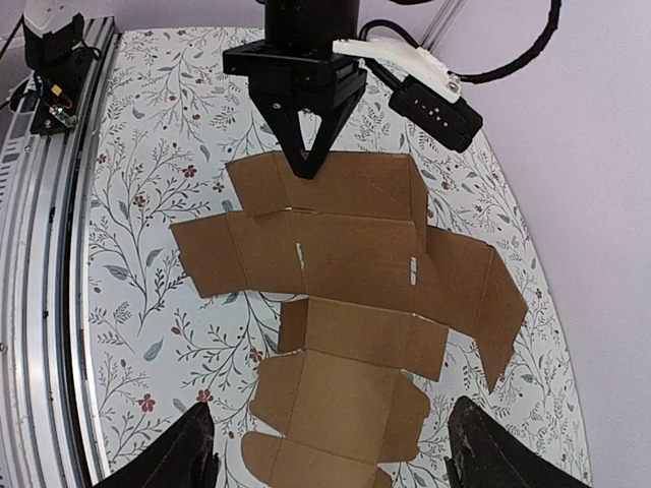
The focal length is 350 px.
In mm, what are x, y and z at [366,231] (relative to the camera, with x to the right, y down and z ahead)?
(32, -8, 277)

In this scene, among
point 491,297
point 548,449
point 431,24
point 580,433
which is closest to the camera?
point 491,297

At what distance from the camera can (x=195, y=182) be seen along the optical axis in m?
0.419

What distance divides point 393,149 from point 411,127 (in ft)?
0.262

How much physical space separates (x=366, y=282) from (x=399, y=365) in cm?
7.9

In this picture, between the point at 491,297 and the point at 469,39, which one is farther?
the point at 469,39

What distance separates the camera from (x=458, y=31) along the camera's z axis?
2.216 feet

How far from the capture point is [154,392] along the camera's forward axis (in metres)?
0.308

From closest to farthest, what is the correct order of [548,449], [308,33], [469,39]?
[308,33], [548,449], [469,39]

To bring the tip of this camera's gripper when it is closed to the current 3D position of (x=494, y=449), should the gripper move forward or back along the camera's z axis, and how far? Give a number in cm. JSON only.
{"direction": "back", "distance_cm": 3.1}

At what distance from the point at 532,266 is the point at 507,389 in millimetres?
233

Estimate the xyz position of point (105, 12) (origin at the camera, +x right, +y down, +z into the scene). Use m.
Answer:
(-0.446, -0.461, 0.491)

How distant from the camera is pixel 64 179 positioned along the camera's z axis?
36.1cm

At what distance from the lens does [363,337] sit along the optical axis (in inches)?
11.48

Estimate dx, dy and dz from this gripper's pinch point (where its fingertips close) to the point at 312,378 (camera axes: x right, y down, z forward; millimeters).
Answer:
(-14, 74, 212)

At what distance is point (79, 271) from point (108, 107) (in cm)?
25.8

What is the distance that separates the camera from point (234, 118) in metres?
0.479

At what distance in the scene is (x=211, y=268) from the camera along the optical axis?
0.338 metres

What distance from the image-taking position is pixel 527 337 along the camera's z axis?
48.3 centimetres

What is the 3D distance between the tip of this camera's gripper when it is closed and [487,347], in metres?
0.175

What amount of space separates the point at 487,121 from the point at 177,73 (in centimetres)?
60.8

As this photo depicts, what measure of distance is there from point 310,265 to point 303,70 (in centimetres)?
18.5

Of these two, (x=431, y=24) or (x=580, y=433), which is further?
(x=431, y=24)

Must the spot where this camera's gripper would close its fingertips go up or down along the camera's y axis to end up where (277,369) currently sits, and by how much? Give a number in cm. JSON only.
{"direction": "down", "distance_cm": 7.2}

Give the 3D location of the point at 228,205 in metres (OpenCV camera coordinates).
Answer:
(-0.123, -0.045, 0.421)

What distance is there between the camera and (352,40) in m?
0.164

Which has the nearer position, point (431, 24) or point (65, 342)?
point (65, 342)
